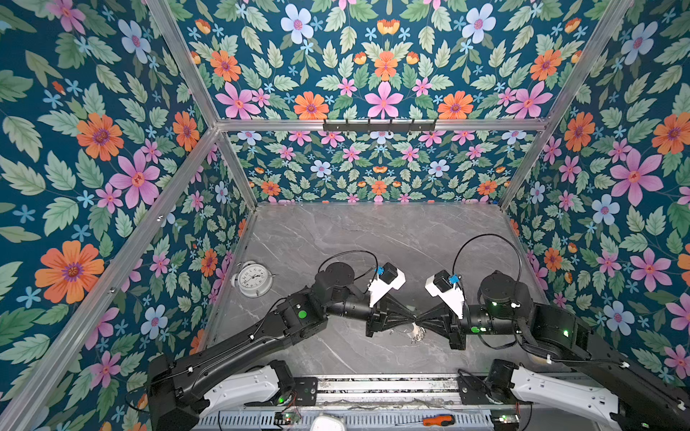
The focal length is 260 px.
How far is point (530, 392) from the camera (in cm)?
60.0
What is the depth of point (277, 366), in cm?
67.0
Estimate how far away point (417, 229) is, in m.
1.140
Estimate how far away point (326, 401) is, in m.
0.741
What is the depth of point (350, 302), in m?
0.541
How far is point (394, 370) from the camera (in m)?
0.801
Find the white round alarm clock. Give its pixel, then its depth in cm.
(253, 279), 94.2 cm
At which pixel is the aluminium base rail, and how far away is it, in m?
(357, 390), 0.769 m
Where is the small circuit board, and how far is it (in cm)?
(279, 416), 72.7 cm
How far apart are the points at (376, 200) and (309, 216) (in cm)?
32.0
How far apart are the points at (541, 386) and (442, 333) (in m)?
0.275
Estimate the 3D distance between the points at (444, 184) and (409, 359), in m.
0.742
